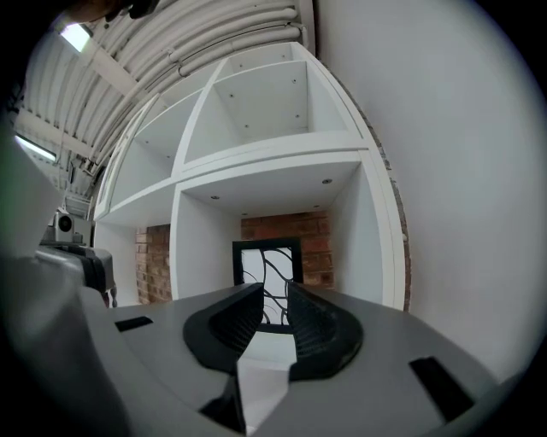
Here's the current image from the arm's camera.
the white shelf at (380, 221) observed depth: 11.1 cm
the surface at (332, 253) observed depth: 31.8 cm
the surface at (240, 256) observed depth: 20.1 cm
the surface at (225, 233) observed depth: 28.9 cm
the surface at (271, 265) observed depth: 18.9 cm
the surface at (218, 196) observed depth: 20.7 cm
Distance (the surface at (225, 233), the white shelf at (380, 221)): 28.9 cm
